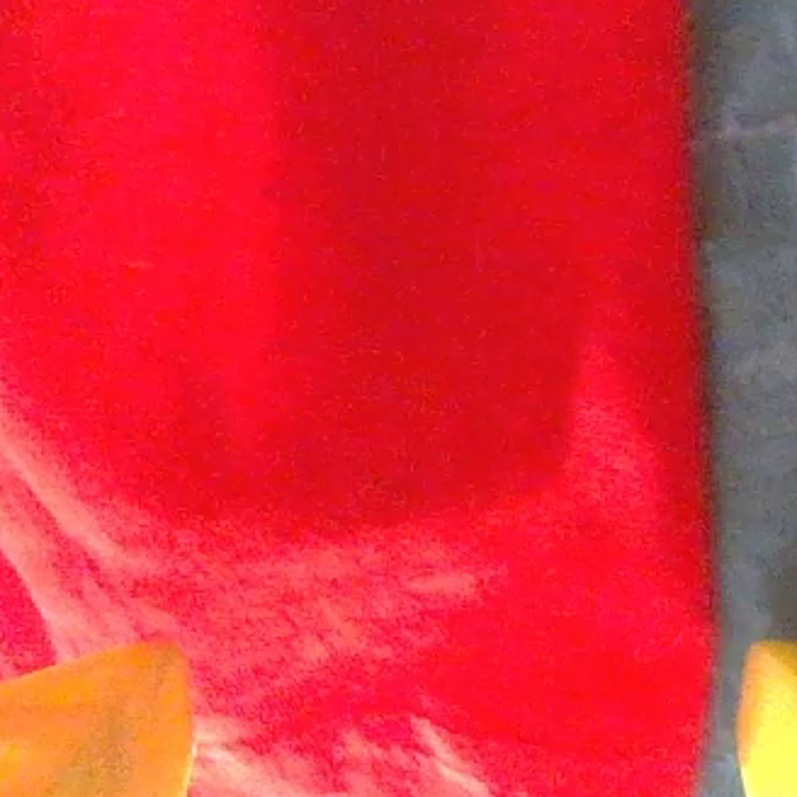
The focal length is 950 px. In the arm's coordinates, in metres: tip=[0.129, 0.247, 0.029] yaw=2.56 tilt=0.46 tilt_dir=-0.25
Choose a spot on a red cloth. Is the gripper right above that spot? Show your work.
Red cloth: pixel (183, 219)
Where the gripper would land: (499, 616)
Error right in the image ≈ -0.033 m
Error up in the image ≈ 0.041 m
Image right, in the arm's axes = (cos(yaw), sin(yaw)) = (cos(2.56), sin(2.56)) = (-0.836, 0.549)
Image up, in the arm's axes = (-sin(yaw), cos(yaw)) = (-0.549, -0.836)
Move = error right * image right + error up * image up = -0.033 * (-0.836, 0.549) + 0.041 * (-0.549, -0.836) = (0.005, -0.052) m
Target = tip + move = (0.129, 0.247) + (0.005, -0.052) = (0.134, 0.195) m
Length of the move = sqrt(0.005^2 + (-0.052)^2) = 0.052 m
Lined up (within 0.02 m)? 0.052 >= 0.02, so no
